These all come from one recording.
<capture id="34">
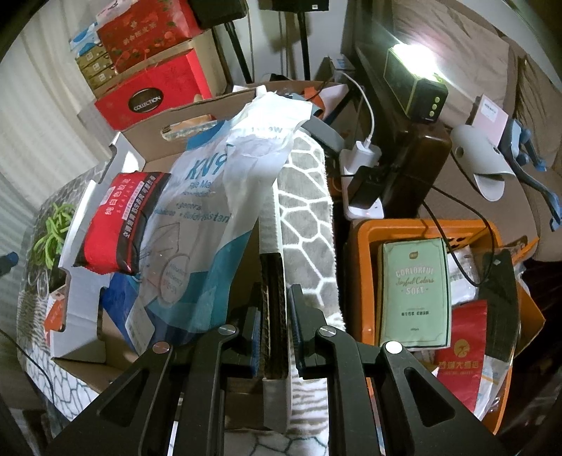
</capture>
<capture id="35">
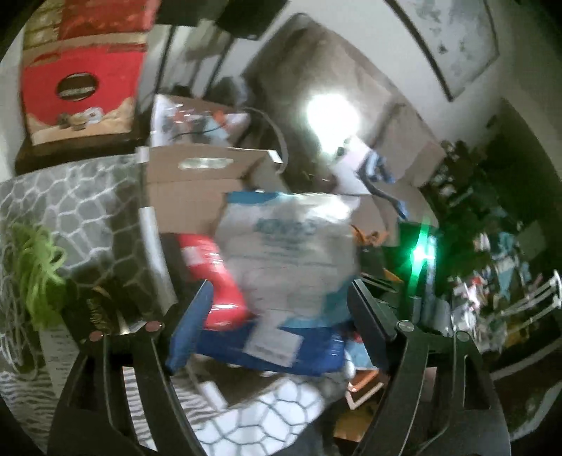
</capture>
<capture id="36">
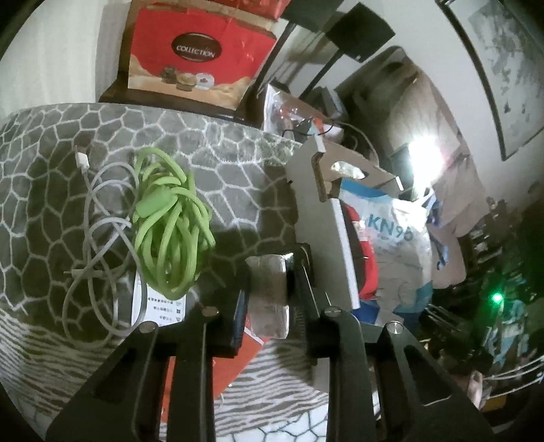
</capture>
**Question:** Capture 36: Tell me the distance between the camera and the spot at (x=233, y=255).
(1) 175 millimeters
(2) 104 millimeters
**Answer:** 1

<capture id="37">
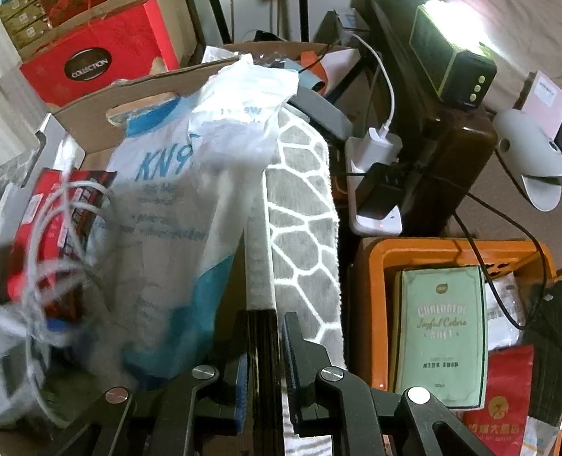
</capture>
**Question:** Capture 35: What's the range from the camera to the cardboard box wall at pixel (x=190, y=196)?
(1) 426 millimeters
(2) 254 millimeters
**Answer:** 2

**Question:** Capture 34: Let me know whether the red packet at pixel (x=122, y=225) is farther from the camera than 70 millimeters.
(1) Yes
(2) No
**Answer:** 1

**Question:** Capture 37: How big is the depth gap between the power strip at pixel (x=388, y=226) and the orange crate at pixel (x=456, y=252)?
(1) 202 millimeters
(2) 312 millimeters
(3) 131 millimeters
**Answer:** 3

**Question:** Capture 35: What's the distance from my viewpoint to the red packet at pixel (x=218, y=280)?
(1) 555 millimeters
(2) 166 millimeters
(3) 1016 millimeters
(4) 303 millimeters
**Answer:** 2

